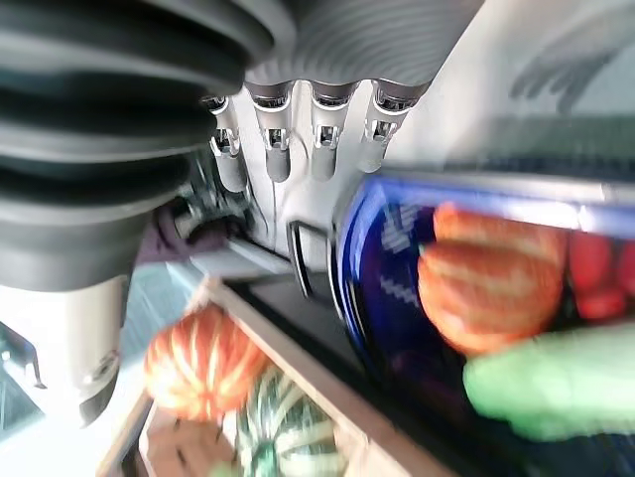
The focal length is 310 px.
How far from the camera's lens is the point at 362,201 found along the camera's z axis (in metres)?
0.328

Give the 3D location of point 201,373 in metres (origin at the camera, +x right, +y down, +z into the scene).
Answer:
(-0.164, 0.199, 0.514)

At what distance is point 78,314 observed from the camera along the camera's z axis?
0.232 feet

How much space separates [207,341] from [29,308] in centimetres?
49.6

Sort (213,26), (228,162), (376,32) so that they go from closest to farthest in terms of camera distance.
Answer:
(213,26) → (376,32) → (228,162)

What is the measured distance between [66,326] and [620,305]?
445mm

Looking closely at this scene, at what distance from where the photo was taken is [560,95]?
439 millimetres

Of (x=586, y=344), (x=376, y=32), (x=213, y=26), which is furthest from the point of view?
(x=586, y=344)

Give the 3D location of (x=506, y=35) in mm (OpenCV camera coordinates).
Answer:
(304, -321, 465)

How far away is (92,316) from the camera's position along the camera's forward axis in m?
0.074

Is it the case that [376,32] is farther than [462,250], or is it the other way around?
[462,250]

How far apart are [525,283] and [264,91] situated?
334 mm

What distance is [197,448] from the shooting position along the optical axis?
0.652 m

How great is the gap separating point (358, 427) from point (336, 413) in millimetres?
31

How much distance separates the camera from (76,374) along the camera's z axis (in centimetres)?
9.3

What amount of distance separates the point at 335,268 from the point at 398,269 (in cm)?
11.3

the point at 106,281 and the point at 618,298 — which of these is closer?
the point at 106,281

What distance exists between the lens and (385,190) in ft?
0.997

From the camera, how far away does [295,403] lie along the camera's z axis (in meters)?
0.429

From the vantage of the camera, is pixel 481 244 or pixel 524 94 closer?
pixel 481 244

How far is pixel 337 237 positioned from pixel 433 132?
358mm

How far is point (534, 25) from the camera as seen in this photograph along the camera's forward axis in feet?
1.426

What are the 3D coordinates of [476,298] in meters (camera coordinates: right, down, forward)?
(0.189, 0.051, 0.338)
